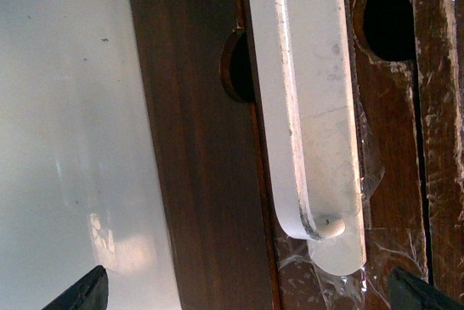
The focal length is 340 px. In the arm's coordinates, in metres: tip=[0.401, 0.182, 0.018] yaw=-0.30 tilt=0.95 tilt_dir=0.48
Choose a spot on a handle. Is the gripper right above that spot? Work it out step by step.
Handle: pixel (307, 100)
Spot straight below the gripper: (38, 248)
Error right in the picture ≈ 0.045 m
Error up in the picture ≈ 0.070 m
Picture right, in the arm's axes = (cos(yaw), sin(yaw)) = (cos(-0.30), sin(-0.30)) = (0.955, -0.296)
Picture up, in the arm's axes = (-sin(yaw), cos(yaw)) = (0.296, 0.955)
Move = error right × picture right + error up × picture up = 0.045 × (0.955, -0.296) + 0.070 × (0.296, 0.955) = (0.064, 0.054) m
New position = tip + move = (0.401, 0.182) + (0.064, 0.054) = (0.465, 0.236) m
Distance to move = √(0.064² + 0.054²) = 0.084 m
Lined up (within 0.02 m)? 0.084 ≥ 0.02, so no
